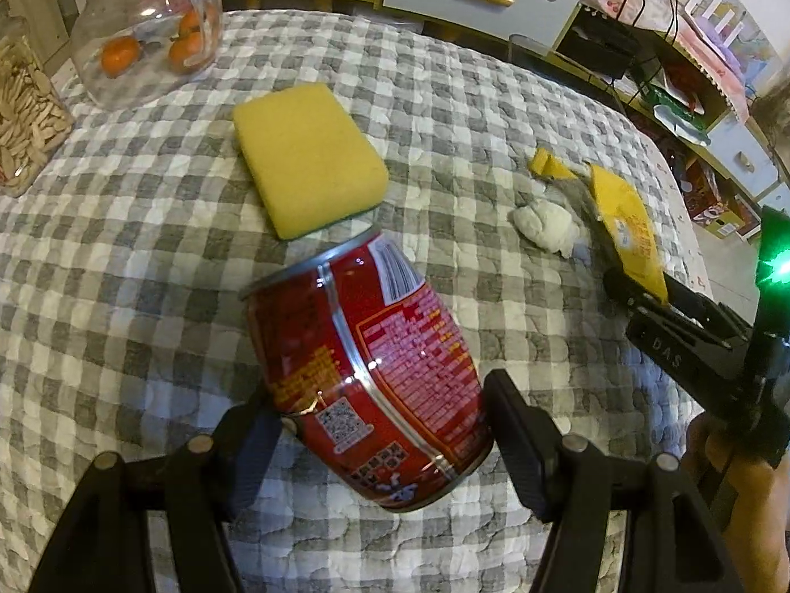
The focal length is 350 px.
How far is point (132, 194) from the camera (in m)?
0.166
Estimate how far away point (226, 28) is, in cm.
23.8
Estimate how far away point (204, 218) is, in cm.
16.8
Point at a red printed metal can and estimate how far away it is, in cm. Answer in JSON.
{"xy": [369, 368], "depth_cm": 8.6}
